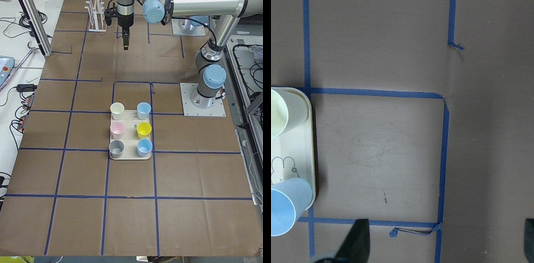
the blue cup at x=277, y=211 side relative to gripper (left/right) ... Left
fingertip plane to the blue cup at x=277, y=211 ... 259 millimeters
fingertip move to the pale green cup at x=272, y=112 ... 289 millimeters to the left; 60 millimeters up; 288 millimeters forward
